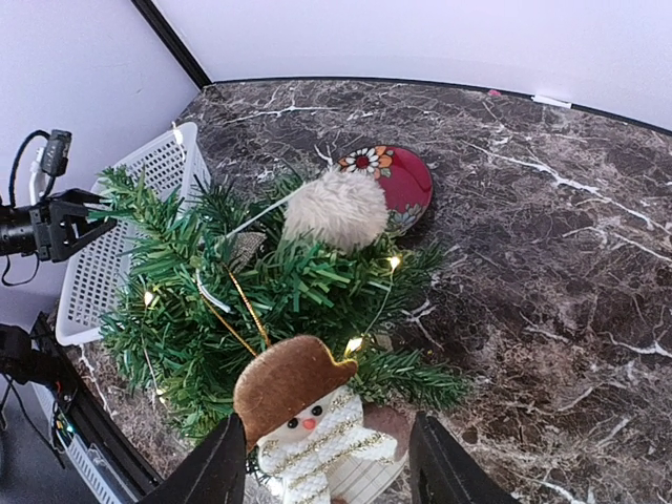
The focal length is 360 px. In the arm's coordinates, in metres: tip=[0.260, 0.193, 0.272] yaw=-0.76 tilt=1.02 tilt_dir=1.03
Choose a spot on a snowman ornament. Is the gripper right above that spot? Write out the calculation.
Snowman ornament: pixel (307, 422)
Going straight down, the gripper lands at: (375, 438)
Offset right in the picture ~ -0.026 m
Offset up in the picture ~ 0.007 m
Picture right, in the arm's axes = (cos(yaw), sin(yaw)) = (cos(-0.76), sin(-0.76)) = (0.725, -0.689)
Picture up, in the arm's axes = (-sin(yaw), cos(yaw)) = (0.689, 0.725)
Move = offset right * picture right + offset up * picture up = -0.026 * (0.725, -0.689) + 0.007 * (0.689, 0.725) = (-0.014, 0.023) m
Target = tip + move = (0.260, 0.193) + (-0.014, 0.023) = (0.246, 0.216) m
Distance to move = sqrt((-0.014)**2 + 0.023**2) = 0.027 m
Lined up (within 0.02 m)? 0.027 >= 0.02, so no
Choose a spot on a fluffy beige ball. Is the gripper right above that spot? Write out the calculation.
Fluffy beige ball: pixel (336, 207)
Going straight down, the gripper lands at: (375, 438)
Offset right in the picture ~ -0.007 m
Offset up in the picture ~ 0.106 m
Picture right, in the arm's axes = (cos(yaw), sin(yaw)) = (cos(-0.76), sin(-0.76)) = (0.725, -0.689)
Picture up, in the arm's axes = (-sin(yaw), cos(yaw)) = (0.689, 0.725)
Move = offset right * picture right + offset up * picture up = -0.007 * (0.725, -0.689) + 0.106 * (0.689, 0.725) = (0.068, 0.082) m
Target = tip + move = (0.260, 0.193) + (0.068, 0.082) = (0.328, 0.275) m
Distance to move = sqrt(0.068**2 + 0.082**2) = 0.107 m
Lined up (within 0.02 m)? 0.107 >= 0.02, so no
